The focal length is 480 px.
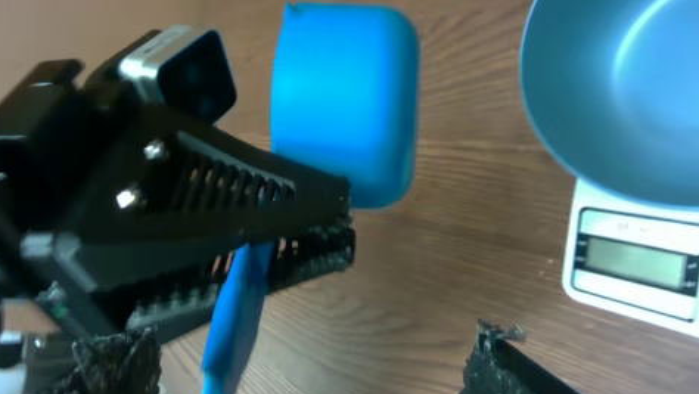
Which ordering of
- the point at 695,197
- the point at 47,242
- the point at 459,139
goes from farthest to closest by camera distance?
the point at 459,139 > the point at 695,197 > the point at 47,242

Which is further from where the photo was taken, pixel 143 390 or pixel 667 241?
pixel 667 241

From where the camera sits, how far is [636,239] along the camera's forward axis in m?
0.301

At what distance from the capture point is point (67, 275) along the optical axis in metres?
0.129

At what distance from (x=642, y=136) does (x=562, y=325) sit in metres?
0.138

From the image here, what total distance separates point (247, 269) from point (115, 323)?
4.8cm

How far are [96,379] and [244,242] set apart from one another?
0.228 feet

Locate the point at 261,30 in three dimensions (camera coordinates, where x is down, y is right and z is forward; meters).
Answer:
(-0.247, -0.131, 0.694)

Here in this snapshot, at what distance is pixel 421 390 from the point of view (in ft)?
1.369

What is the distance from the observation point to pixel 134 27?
30.42 inches

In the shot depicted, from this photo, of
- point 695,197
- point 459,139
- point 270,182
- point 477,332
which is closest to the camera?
point 270,182

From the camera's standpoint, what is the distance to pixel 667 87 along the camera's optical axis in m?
0.282

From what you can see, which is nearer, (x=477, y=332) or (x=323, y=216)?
(x=323, y=216)

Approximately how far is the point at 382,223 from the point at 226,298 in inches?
13.70

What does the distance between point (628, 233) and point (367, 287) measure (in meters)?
0.240

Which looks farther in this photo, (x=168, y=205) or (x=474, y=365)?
(x=168, y=205)

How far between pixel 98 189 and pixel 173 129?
3.2cm

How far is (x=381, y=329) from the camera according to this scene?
45.6cm

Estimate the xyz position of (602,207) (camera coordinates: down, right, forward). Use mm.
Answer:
(6, 160, 315)

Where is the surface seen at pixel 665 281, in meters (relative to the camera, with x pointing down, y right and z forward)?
(0.048, 0.182, 0.290)

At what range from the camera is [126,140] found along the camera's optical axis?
0.145m

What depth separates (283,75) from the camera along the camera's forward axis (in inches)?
6.19

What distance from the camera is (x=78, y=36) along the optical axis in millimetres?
716
